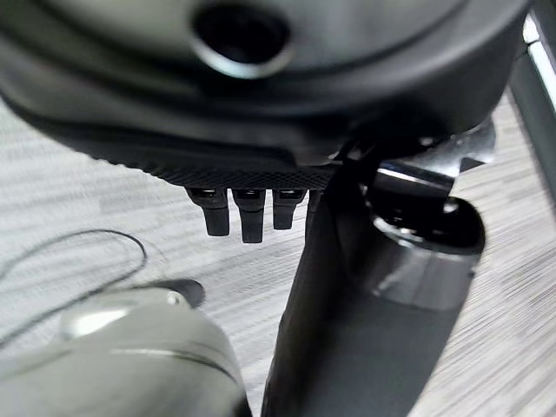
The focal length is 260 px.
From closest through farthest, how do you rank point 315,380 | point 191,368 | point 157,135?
point 157,135
point 315,380
point 191,368

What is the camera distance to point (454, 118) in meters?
0.062

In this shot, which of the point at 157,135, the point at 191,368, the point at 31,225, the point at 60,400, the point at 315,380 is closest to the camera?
the point at 157,135

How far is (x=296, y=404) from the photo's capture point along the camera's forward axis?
0.263ft

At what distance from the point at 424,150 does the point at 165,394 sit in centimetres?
18.2

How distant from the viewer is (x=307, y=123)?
0.197ft

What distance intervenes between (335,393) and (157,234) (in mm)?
581

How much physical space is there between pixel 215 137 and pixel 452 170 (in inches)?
2.35

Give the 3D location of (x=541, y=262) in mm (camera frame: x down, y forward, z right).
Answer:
(162, 957, 918)

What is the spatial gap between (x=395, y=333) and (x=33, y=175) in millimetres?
711

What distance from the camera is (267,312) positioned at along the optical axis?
1.966 feet

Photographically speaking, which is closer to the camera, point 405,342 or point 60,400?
point 405,342

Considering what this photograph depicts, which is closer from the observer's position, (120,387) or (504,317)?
(120,387)

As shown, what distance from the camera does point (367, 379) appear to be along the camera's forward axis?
0.269 ft

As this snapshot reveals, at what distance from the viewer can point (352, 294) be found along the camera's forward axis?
83 mm

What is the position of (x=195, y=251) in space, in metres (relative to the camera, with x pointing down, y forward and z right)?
(0.074, 0.591, -0.213)

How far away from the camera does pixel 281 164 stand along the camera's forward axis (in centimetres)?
7.5

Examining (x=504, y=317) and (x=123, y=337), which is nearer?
(x=123, y=337)

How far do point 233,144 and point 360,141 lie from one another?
0.031m

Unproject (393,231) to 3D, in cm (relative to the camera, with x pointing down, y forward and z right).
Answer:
(0.3, 6.7, 2.6)

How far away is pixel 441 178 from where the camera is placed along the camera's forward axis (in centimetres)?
6.8

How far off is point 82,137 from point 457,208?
95 mm

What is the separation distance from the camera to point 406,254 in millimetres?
66
